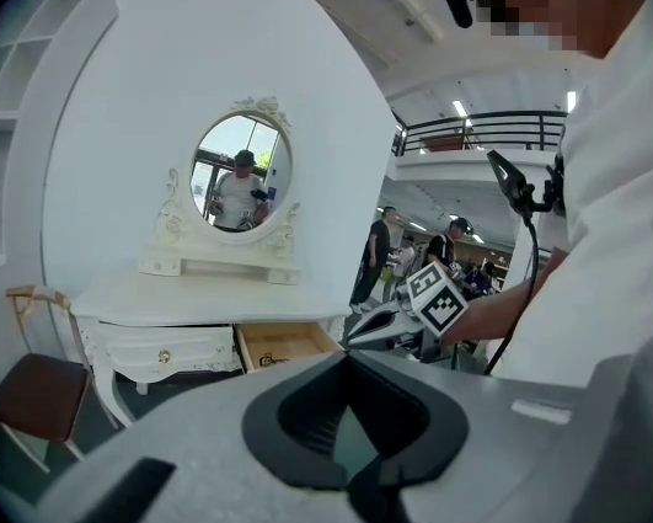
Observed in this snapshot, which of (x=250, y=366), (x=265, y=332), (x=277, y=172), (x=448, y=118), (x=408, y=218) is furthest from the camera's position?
(x=408, y=218)

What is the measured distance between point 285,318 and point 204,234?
536mm

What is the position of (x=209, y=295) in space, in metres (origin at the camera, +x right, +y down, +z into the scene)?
(-0.418, 0.121, 0.605)

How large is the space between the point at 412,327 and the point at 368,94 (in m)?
1.427

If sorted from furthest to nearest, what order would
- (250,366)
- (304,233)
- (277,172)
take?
1. (304,233)
2. (277,172)
3. (250,366)

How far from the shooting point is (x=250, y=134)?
0.786m

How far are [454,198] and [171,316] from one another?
4.606 meters

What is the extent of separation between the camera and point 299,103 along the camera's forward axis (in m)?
0.788

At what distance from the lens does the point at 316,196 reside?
40.37 inches

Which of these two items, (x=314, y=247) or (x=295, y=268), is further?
(x=314, y=247)

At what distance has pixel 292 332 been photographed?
750 millimetres

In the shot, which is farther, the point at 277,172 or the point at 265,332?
the point at 277,172

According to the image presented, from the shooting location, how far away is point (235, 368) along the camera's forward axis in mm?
564

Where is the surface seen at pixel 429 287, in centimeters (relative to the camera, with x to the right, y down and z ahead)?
(14.7, 3.7, 24.1)

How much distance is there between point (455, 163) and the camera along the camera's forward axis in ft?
7.842

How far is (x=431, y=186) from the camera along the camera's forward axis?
3262 mm

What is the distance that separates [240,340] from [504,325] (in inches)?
25.87

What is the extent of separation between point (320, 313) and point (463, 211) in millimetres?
4702

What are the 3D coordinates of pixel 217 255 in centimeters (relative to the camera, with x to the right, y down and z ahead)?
(-49.7, -2.9, 78.5)

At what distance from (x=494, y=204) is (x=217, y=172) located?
448.4cm

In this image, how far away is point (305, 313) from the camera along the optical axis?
2.268 feet

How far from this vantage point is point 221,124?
2.271 feet

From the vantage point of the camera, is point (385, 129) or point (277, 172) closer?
point (277, 172)
